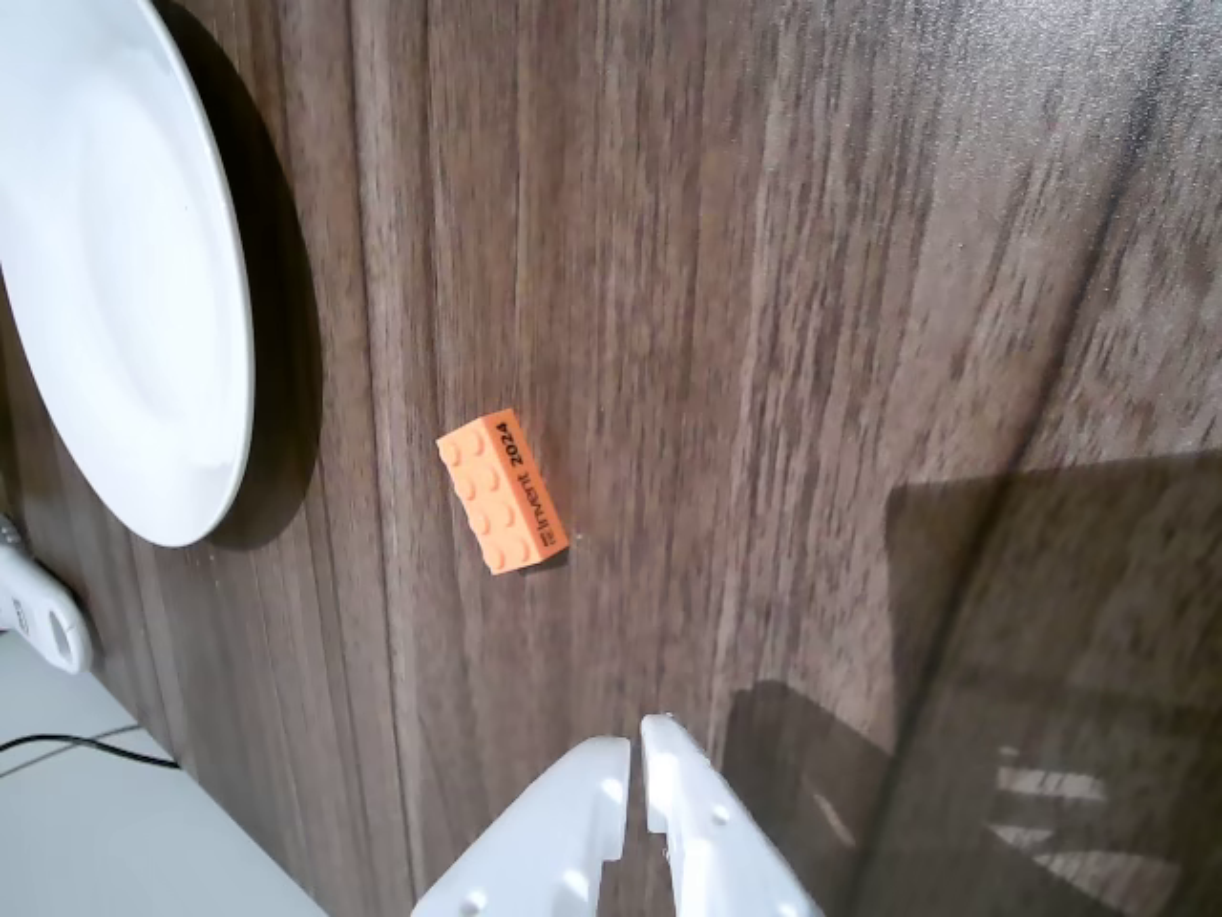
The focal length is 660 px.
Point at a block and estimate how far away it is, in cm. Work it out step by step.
Position in the image: (503, 491)
Edge pixels: (471, 420), (533, 564)
Span in the image = √((533 - 471)² + (564 - 420)²) = 157 px
Physical span ≈ 3.6 cm
Distance = focal length × physical span / span in the image = 660 × 3.6 / 157 = 15.1 cm
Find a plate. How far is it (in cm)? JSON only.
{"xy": [119, 268], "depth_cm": 24.8}
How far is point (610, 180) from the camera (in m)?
0.127
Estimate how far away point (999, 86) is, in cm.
8.8
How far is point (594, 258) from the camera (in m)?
0.134
